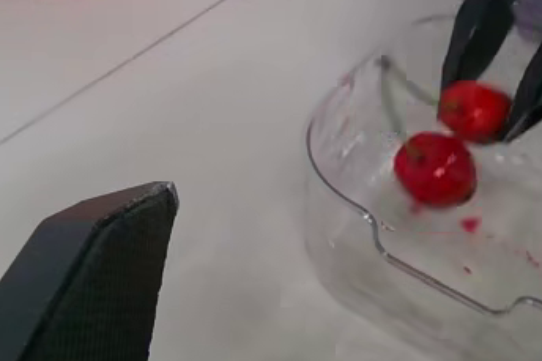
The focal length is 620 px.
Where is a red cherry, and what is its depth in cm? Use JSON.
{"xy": [434, 164], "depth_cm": 22.1}
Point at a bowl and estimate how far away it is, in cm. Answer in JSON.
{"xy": [497, 282], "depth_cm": 28.6}
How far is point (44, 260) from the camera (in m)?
0.068
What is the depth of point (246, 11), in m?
0.439
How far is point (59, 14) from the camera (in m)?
0.422
